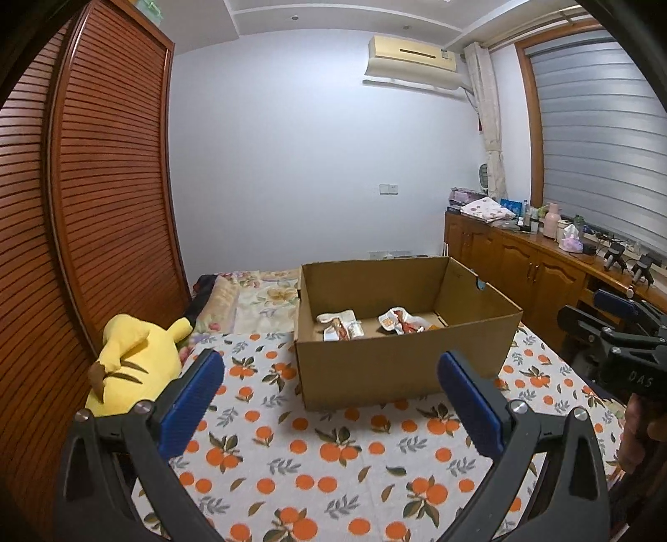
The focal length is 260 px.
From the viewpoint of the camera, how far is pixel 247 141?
1.827 metres

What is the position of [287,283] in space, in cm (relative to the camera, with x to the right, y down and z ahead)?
(-24.7, 6.6, 137.0)

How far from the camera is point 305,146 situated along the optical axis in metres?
1.915

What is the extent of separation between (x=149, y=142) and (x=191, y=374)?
1.197 metres

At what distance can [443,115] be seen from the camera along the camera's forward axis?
6.311 ft

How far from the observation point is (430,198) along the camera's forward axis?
7.231 ft

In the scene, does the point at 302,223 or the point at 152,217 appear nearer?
the point at 152,217

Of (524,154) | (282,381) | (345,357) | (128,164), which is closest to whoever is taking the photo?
(345,357)

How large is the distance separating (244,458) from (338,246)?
2.091 m

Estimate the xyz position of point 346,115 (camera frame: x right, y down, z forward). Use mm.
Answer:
(106, -1295, 1856)

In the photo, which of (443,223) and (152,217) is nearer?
(152,217)

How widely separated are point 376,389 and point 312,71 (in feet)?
7.528

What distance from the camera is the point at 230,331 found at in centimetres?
89.1

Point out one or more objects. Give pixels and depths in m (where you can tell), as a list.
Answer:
- open cardboard box (400, 368): 0.283 m
- yellow plush toy (133, 359): 0.445 m
- slatted wooden wardrobe (74, 234)

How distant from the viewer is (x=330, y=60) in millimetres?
1647

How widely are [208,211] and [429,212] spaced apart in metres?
1.995

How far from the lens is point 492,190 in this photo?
180.5cm

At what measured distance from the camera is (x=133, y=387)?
36.2cm
